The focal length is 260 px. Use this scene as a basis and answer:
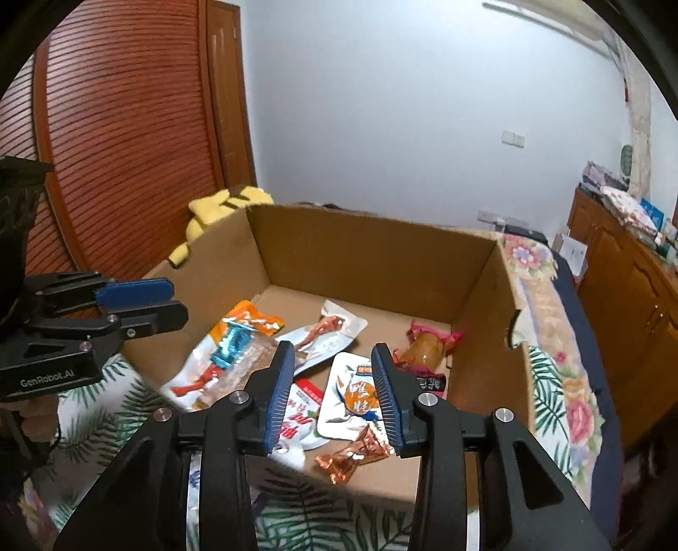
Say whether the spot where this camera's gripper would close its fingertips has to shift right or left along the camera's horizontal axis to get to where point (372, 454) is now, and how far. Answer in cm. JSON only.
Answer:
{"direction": "right", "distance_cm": 3.2}

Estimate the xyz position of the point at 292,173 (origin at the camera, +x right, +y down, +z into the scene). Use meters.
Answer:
(-0.325, -0.876, 1.986)

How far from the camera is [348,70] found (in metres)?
1.336

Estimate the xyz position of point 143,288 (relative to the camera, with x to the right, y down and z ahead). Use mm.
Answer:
(-130, 5, 147)

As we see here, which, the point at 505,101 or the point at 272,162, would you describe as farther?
the point at 272,162

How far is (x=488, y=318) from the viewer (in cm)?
19.5

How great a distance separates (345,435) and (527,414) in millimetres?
155

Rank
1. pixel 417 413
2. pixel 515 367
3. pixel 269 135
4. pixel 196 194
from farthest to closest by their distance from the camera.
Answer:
pixel 269 135 → pixel 196 194 → pixel 515 367 → pixel 417 413

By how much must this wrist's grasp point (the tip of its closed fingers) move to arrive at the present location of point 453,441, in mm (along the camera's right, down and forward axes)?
(33, 8, -72)

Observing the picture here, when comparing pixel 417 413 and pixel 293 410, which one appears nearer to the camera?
pixel 417 413

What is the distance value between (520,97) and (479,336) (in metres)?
1.840

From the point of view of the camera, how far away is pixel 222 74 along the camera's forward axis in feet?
4.233

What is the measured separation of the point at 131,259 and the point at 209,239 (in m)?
0.675

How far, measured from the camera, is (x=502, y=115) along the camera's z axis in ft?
3.832

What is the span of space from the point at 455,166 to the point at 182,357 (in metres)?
1.847

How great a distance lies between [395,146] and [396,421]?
185.2 cm

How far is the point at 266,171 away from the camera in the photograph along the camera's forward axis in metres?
2.045

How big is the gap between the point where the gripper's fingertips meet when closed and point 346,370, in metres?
0.123

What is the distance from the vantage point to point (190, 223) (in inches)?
33.55

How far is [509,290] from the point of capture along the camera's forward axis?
17.0 cm

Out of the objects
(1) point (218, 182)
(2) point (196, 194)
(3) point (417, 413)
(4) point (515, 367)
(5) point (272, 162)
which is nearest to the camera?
(3) point (417, 413)

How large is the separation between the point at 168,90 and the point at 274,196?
1.561 meters

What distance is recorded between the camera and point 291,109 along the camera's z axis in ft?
5.386

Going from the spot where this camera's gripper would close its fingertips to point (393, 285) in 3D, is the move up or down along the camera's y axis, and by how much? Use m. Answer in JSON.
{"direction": "up", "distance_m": 0.032}

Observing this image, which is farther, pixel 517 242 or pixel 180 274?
pixel 517 242

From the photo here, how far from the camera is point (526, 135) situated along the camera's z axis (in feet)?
3.841

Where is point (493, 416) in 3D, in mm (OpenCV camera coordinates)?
(53, 45, 65)
